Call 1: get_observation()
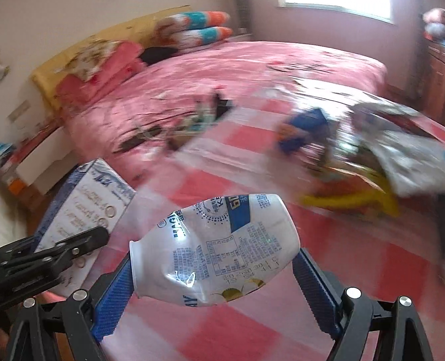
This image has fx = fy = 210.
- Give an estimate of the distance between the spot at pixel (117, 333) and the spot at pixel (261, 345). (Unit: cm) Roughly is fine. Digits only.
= 12
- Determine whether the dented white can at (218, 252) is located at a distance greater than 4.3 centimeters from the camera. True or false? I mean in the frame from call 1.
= true
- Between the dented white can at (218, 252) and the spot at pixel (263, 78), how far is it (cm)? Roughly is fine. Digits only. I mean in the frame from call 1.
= 76
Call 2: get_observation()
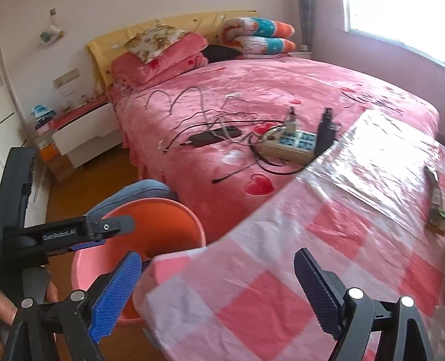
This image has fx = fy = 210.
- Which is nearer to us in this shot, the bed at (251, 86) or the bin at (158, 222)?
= bin
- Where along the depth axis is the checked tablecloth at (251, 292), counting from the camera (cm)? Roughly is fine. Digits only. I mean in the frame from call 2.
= 14
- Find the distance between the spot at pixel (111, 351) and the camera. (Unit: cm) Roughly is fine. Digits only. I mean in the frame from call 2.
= 49
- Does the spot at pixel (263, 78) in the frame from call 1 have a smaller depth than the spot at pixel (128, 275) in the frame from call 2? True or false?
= false
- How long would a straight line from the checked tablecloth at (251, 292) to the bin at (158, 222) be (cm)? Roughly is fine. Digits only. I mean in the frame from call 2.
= 25
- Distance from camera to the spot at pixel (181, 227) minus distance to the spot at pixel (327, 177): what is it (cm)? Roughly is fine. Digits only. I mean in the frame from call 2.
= 11
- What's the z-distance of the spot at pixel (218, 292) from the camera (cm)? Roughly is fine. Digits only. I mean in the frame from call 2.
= 14
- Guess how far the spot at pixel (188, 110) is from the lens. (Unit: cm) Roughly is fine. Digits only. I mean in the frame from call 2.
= 73
